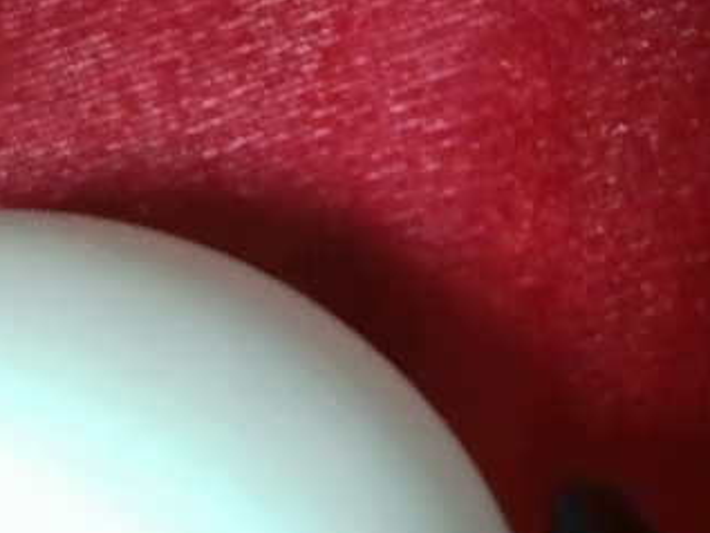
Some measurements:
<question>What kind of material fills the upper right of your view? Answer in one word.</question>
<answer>Fabric</answer>
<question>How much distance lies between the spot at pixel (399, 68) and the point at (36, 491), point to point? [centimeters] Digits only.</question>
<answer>6.7</answer>
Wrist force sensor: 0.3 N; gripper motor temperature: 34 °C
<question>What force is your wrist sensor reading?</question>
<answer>My wrist force sensor is reading 0.3 N.</answer>
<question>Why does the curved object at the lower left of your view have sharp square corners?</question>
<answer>It doesn't have square corners; its visible edge is smooth and rounded.</answer>
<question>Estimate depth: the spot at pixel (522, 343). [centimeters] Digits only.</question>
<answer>13.8</answer>
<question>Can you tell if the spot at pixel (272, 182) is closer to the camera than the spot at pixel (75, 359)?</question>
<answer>no</answer>
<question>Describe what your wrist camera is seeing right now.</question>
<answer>A smooth, pale rounded object fills the lower left, casting a dark shadow on a textured red surface, with a small dark shape at the bottom right edge.</answer>
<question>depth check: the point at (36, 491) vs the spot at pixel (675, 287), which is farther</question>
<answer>spot at pixel (675, 287)</answer>
